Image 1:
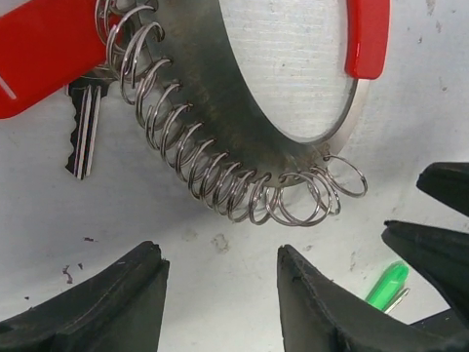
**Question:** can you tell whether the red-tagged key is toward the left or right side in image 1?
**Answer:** Left.

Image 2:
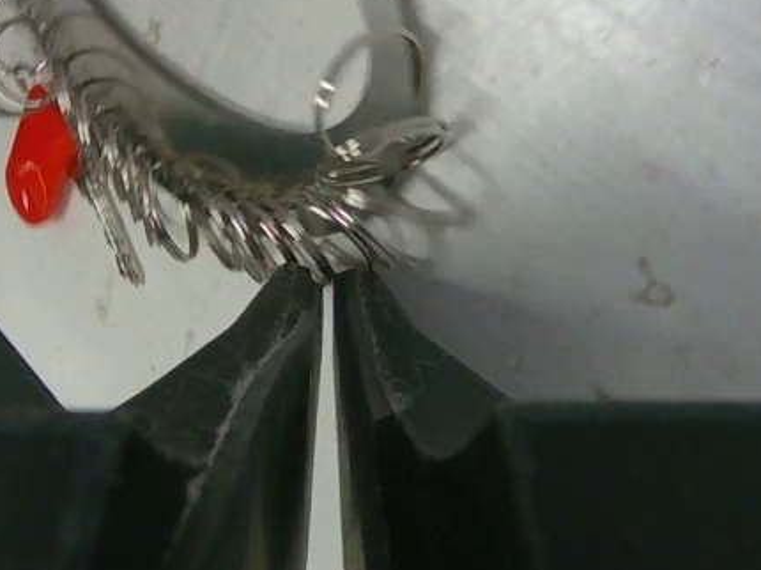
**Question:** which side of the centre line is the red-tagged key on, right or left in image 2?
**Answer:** Left.

